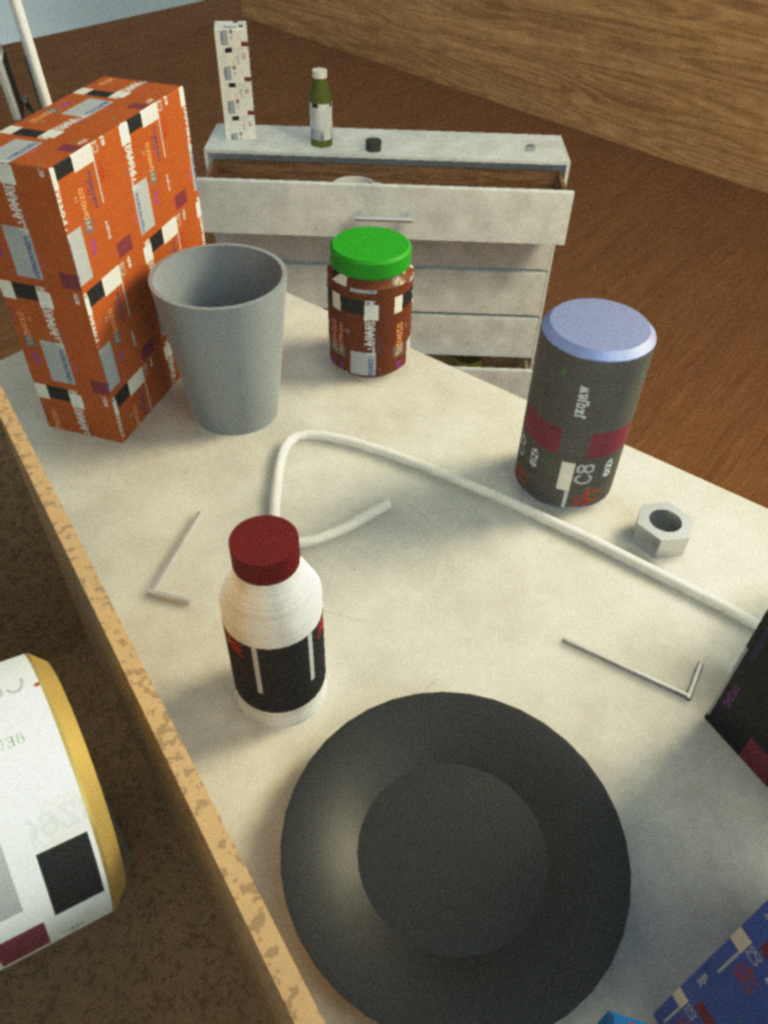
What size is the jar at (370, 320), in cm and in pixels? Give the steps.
True span ≈ 11.1 cm
Edges: (370, 226), (370, 376)
Span in pixels = 376 - 226 = 150 px
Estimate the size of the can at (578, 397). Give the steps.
True span ≈ 13.2 cm
Edges: (546, 503), (608, 300)
Span in pixels = √((608 - 546)² + (503 - 300)²) = 212 px
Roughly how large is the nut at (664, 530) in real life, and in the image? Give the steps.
True span ≈ 3.2 cm
Edges: (636, 521), (688, 539)
Span in pixels = √((688 - 636)² + (539 - 521)²) = 55 px
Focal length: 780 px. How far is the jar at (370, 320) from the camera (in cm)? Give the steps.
Distance from the camera = focal length × true span / span in pixels = 780 × 11.1 / 150 = 57.7 cm
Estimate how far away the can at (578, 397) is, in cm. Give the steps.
Distance from the camera = focal length × true span / span in pixels = 780 × 13.2 / 212 = 48.6 cm
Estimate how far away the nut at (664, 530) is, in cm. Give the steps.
Distance from the camera = focal length × true span / span in pixels = 780 × 3.2 / 55 = 45.4 cm
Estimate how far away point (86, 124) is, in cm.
47.1
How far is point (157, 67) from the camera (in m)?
4.070
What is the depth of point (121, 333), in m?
0.522
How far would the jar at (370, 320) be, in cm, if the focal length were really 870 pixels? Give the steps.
Distance from the camera = focal length × true span / span in pixels = 870 × 11.1 / 150 = 64.4 cm
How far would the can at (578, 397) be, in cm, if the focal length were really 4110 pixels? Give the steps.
Distance from the camera = focal length × true span / span in pixels = 4110 × 13.2 / 212 = 255.9 cm
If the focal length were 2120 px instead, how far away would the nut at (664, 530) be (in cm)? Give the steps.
Distance from the camera = focal length × true span / span in pixels = 2120 × 3.2 / 55 = 123.3 cm
